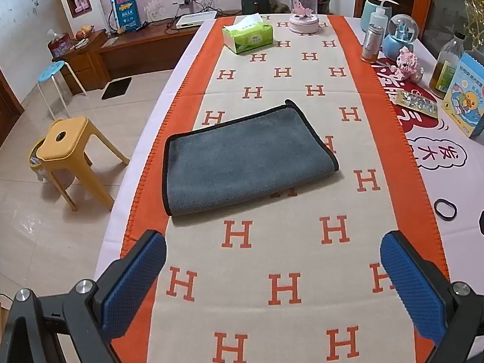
Tell me the distance between the camera and the grey towel located at (245, 159).
Answer: about 45.7 centimetres
How long is the grey towel located at (245, 159), measured along its longest visible side?
Answer: about 29.7 centimetres
What distance is the orange-bordered runner located at (293, 253) from the camera at?
Answer: about 36.0 centimetres
